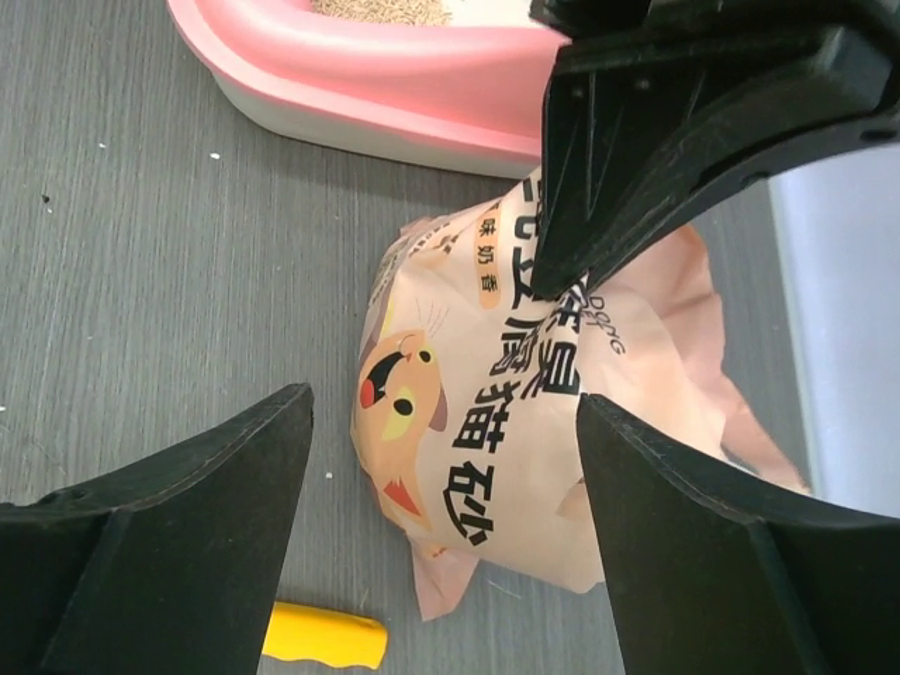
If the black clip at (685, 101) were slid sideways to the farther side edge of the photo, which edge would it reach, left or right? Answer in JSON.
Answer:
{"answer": "left"}
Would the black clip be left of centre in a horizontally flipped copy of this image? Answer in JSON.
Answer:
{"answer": "yes"}
